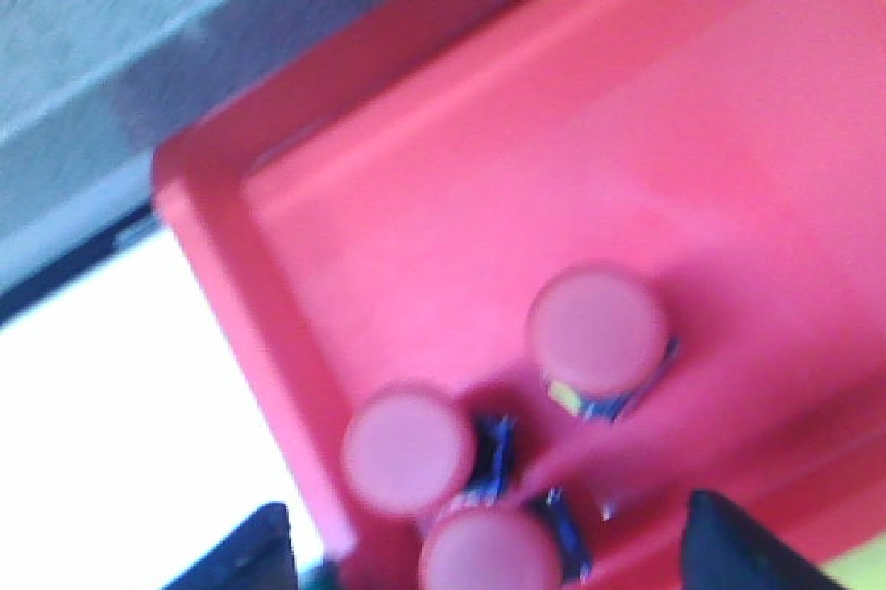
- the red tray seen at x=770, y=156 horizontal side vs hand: Right
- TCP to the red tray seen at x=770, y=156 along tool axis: 17.7 centimetres
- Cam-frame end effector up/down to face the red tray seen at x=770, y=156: Up
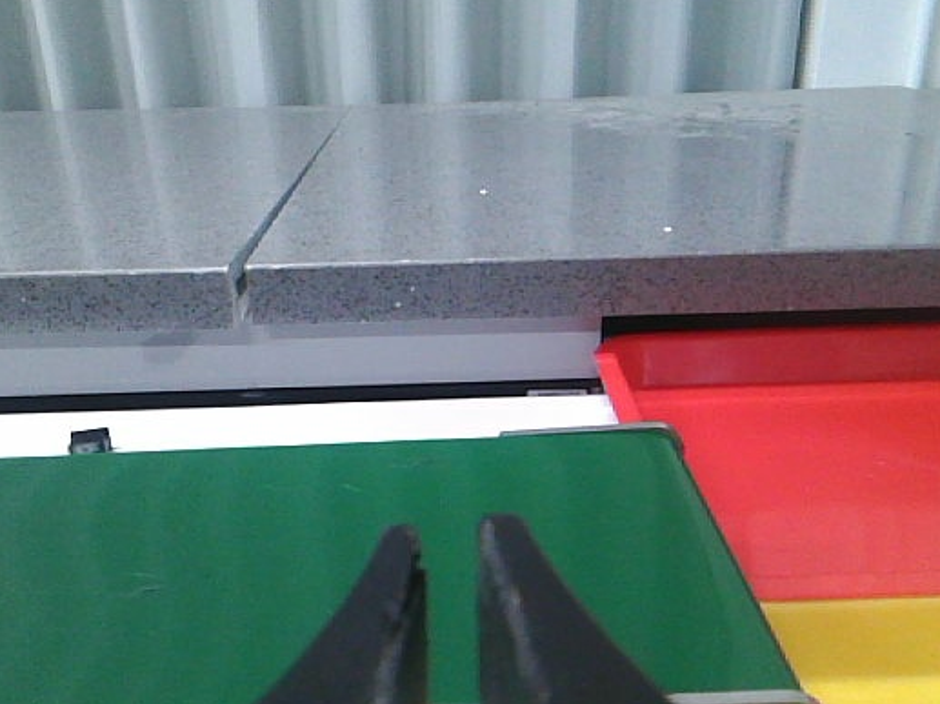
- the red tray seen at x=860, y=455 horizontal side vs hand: Right
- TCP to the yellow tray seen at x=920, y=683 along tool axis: 16.6 centimetres
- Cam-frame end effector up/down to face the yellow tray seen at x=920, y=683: Down
